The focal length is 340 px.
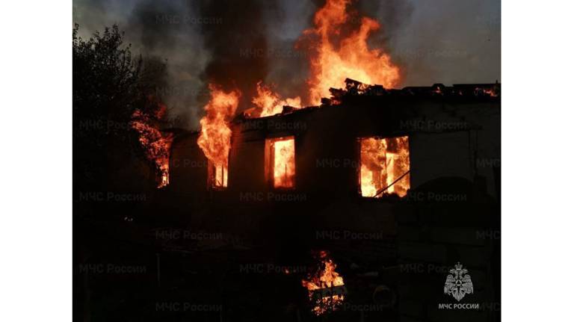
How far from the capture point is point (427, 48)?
894 centimetres

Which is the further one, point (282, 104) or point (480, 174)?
point (282, 104)

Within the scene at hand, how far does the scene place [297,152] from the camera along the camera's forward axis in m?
12.3

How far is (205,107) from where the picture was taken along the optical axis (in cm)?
1425

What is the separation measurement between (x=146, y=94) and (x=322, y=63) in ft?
20.8

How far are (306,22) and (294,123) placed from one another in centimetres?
348

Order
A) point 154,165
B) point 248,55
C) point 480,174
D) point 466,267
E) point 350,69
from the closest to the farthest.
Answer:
point 466,267 < point 480,174 < point 248,55 < point 350,69 < point 154,165

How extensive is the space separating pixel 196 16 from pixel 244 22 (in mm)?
1717

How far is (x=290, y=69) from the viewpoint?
12758mm

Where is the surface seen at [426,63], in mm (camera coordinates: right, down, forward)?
(4407, -3095, 10820)

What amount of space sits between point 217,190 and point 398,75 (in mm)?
8726

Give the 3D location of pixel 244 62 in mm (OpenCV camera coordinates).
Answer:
(-1627, -3736, 12961)

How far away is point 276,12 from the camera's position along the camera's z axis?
11.2 metres

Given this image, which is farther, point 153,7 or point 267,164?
point 267,164

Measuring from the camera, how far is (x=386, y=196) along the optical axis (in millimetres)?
10250

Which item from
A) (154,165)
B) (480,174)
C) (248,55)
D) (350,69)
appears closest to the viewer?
(480,174)

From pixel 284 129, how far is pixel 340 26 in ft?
13.5

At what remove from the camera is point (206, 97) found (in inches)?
542

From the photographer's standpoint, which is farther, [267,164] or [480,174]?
[267,164]

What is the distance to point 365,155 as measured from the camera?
15.2 meters

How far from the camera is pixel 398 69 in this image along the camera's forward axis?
38.3 feet

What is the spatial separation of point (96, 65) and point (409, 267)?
35.2 feet

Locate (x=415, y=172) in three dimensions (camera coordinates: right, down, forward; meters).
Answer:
(3.47, 0.32, 9.20)
